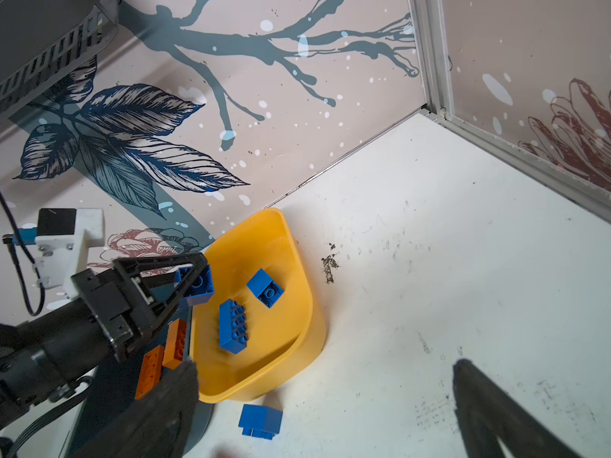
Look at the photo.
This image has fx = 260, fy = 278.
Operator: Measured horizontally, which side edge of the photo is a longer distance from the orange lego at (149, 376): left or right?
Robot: Right.
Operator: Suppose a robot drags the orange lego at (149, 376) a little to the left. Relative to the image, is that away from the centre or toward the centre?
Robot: Away from the centre.
